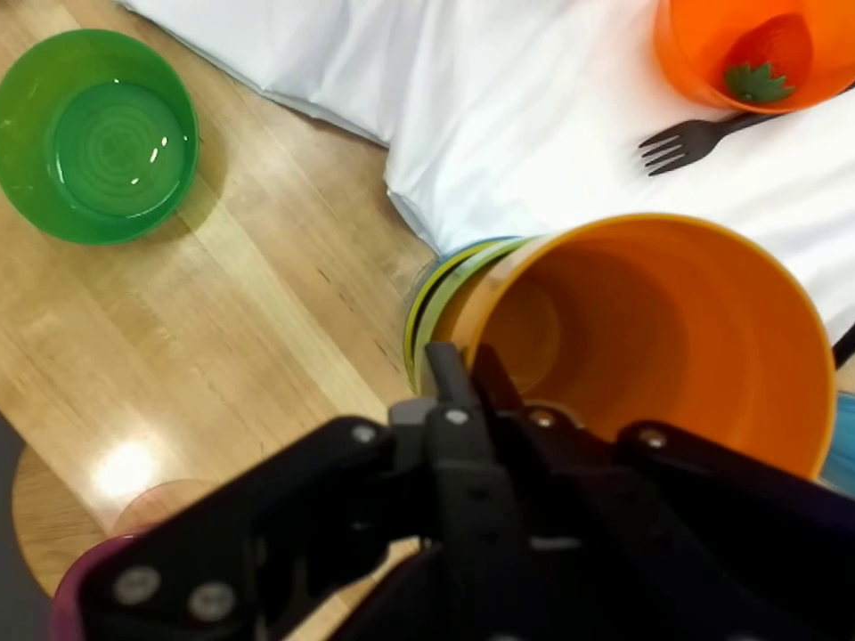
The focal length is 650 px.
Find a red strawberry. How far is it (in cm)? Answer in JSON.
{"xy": [777, 54], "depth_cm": 35.7}
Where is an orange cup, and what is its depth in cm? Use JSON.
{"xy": [676, 339], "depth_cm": 21.3}
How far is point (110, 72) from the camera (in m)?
0.398
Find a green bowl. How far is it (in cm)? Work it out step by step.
Position in the image: (20, 147)
Edge pixels: (6, 195), (180, 80)
Apparent size = √((180 − 6)² + (195 − 80)²) = 209 px
True size ≈ 12.1 cm
Distance = focal length × true size ÷ apparent size = 650 × 12.1 ÷ 209 = 37.6 cm
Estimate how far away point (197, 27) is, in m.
0.400
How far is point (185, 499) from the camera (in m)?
0.440
